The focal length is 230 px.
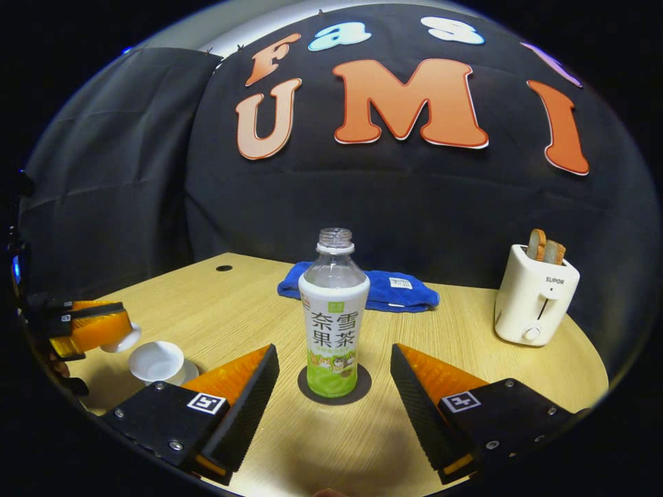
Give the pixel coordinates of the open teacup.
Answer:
(155,362)

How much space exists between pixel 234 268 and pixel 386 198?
1.504 feet

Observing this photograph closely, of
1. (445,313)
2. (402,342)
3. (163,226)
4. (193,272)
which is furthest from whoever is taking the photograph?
(163,226)

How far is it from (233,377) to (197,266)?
25.33 inches

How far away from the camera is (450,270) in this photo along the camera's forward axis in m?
0.43

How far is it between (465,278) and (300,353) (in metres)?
0.38

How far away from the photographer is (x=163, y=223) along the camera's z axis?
67.4 cm

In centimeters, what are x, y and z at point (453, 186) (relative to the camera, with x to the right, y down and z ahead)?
(23.5, -13.9, 36.4)

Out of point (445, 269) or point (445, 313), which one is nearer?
point (445, 313)

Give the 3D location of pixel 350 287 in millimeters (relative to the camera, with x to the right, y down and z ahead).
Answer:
(13, 30, 148)

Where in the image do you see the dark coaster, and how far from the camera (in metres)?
(364, 388), 0.198 metres

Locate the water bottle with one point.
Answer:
(334, 314)

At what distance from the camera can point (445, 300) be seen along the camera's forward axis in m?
0.40

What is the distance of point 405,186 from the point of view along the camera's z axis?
41.1 cm

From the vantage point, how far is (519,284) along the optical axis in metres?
0.22

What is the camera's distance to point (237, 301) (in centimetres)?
40.4

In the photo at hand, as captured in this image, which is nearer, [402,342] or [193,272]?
[402,342]

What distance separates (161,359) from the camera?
164 millimetres

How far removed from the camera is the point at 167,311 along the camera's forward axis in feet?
1.12

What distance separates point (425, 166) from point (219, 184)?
0.64 metres
